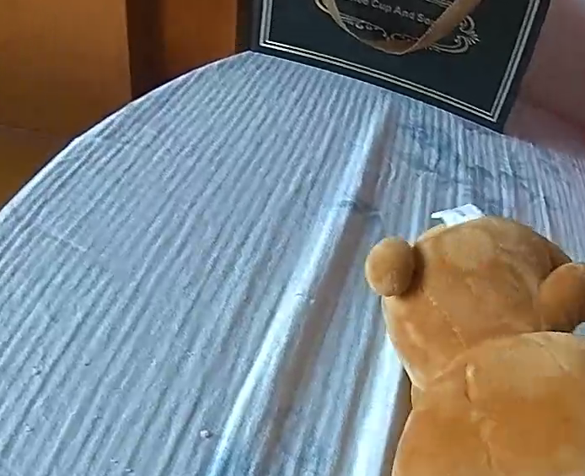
Q1. Report the depth value at the spot at pixel (513,167). [inches]
A1. Estimated at 18.9 inches.

Q2. Report the depth value at the spot at pixel (123,117). [inches]
A2. Estimated at 16.5 inches.

Q3. Report the depth value at the spot at pixel (217,353). [inches]
A3. Estimated at 10.7 inches.

Q4. Report the depth value at the spot at pixel (241,95). [inches]
A4. Estimated at 18.5 inches.

